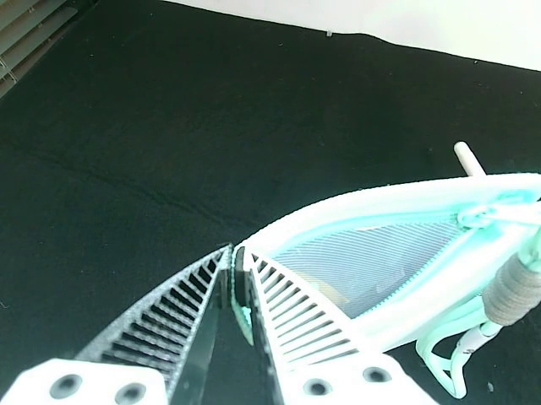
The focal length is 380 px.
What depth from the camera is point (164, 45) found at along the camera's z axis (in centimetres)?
52.8

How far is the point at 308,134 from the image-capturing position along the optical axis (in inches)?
18.15

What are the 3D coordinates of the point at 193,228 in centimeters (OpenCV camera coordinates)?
(-7.3, 3.3, 40.9)

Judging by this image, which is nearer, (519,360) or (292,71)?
(519,360)

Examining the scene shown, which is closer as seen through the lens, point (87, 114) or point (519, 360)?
point (519, 360)

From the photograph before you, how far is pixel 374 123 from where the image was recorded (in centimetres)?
46.8

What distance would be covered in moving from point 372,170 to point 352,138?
0.155 feet

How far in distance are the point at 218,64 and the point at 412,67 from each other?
0.253 metres

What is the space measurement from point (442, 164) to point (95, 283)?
397 mm

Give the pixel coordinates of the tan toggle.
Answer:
(509, 294)

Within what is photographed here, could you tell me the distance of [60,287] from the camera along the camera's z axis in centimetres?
38.2

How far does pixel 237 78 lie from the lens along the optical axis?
0.499m

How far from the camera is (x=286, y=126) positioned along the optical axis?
465 millimetres

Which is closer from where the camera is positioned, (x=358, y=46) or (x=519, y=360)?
(x=519, y=360)

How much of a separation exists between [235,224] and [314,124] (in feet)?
0.525

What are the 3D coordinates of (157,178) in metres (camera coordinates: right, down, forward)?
(-0.118, -0.021, 0.435)

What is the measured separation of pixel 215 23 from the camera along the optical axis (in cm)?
54.6

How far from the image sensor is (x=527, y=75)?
495 mm
